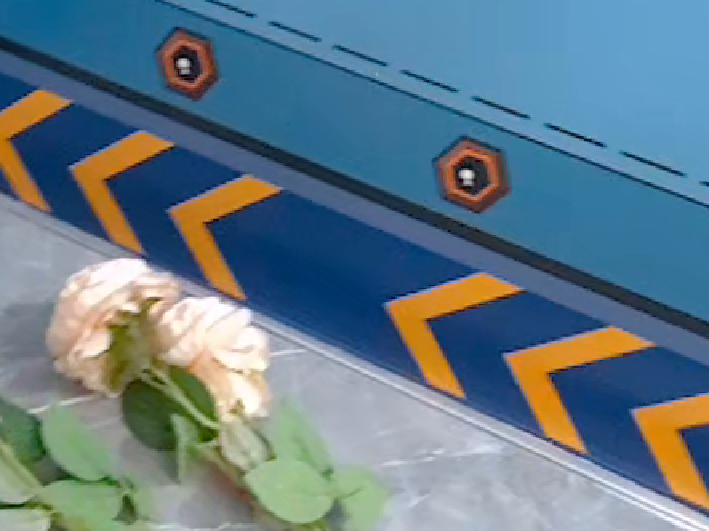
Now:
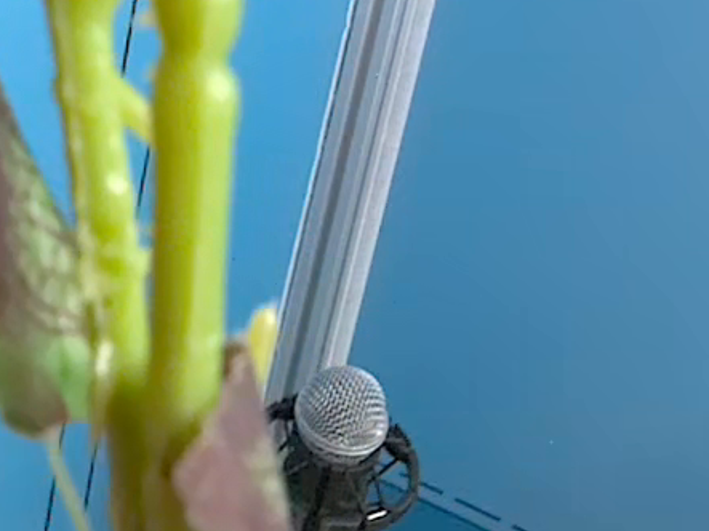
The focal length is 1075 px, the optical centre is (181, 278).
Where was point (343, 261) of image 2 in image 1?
out of view
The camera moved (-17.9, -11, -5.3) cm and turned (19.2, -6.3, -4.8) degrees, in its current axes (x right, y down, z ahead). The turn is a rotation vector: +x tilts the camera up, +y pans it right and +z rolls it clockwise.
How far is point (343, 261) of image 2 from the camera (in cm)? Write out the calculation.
In image 1: out of view, so can't triangulate
Depth by eye ≈ 79.6 cm
